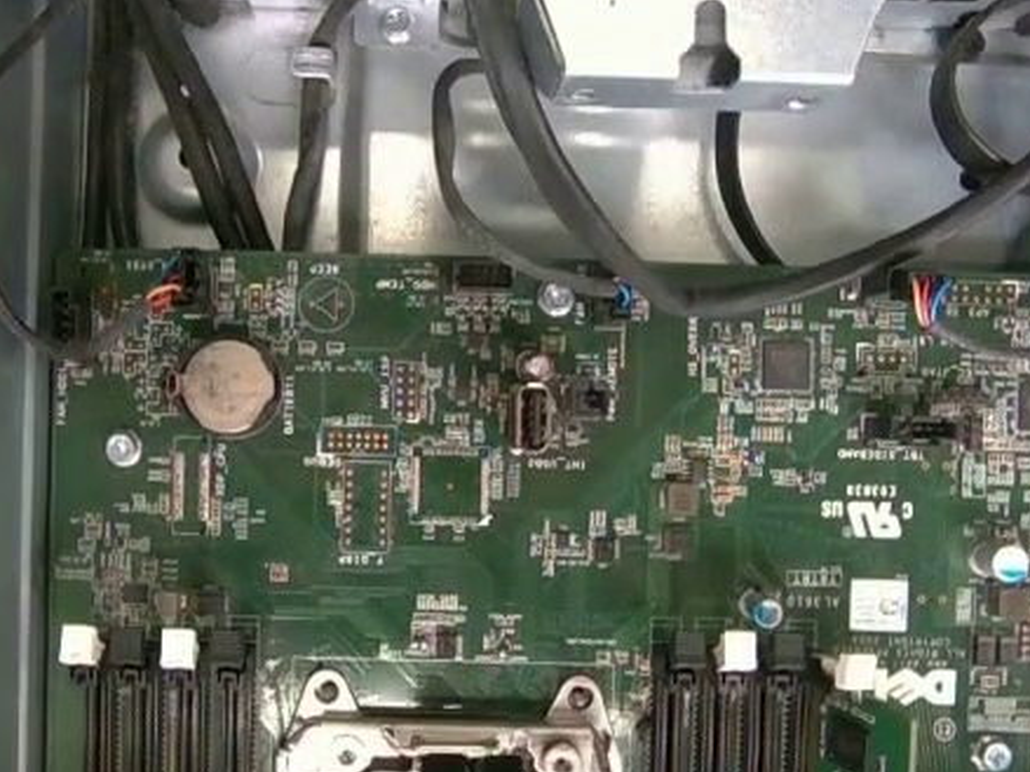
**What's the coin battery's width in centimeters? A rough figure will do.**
Something like 2 cm.

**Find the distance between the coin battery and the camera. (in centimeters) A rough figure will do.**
Its depth is about 20 cm.

